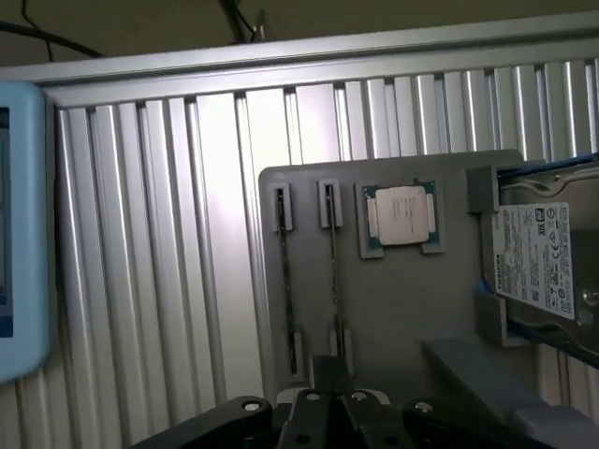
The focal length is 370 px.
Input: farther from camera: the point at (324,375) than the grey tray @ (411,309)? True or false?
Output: False.
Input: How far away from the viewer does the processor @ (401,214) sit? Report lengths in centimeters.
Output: 27.3 centimeters.
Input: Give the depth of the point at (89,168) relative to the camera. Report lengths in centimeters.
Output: 29.1 centimeters.
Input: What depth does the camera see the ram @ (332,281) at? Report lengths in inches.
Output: 11.3 inches.
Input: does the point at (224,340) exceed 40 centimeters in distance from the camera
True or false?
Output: False.
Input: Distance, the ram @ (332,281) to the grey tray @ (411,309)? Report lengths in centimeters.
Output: 6.6 centimeters.
